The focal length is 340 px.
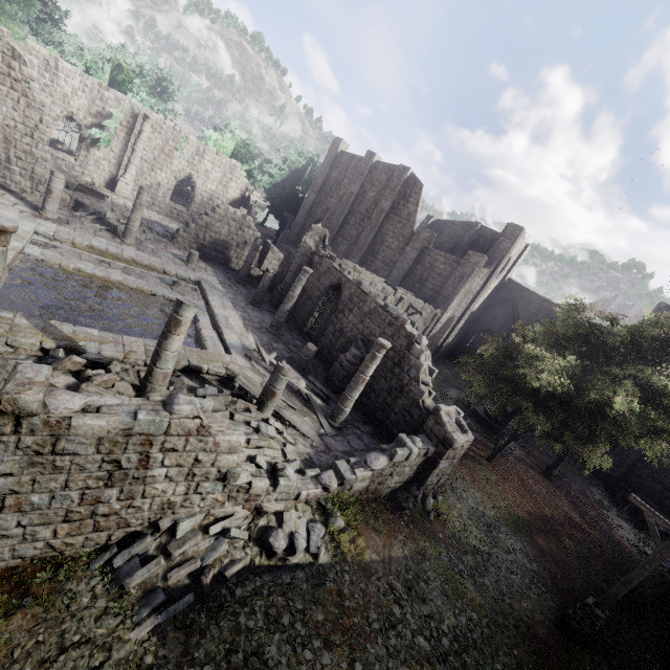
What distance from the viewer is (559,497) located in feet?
62.8

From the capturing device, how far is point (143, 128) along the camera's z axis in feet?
84.4

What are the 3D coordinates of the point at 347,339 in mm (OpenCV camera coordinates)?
(626, 245, 17406)

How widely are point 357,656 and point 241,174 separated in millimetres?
33774

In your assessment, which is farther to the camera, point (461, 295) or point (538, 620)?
point (461, 295)

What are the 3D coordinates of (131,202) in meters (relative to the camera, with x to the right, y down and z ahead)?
(-16.44, -10.69, 27.05)

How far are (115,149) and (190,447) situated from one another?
29.3m

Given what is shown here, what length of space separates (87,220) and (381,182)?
24030 mm

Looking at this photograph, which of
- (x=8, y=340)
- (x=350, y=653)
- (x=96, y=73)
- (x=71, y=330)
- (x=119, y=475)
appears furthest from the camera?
(x=96, y=73)

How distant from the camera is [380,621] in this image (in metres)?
8.22

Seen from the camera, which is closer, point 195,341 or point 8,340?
point 8,340

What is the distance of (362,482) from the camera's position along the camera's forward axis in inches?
420

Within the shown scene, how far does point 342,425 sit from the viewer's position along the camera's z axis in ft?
43.8

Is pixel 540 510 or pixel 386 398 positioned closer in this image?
pixel 386 398

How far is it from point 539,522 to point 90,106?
38.1 meters

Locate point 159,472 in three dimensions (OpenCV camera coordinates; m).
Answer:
(-3.41, 2.68, 6.52)

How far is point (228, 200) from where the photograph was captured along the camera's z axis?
31891 mm

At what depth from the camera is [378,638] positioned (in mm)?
7816

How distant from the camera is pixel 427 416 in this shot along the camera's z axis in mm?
13438

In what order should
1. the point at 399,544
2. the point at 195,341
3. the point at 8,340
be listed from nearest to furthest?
1. the point at 8,340
2. the point at 399,544
3. the point at 195,341

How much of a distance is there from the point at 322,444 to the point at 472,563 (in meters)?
6.45

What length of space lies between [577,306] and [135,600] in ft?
69.4

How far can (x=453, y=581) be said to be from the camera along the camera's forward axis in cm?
1022
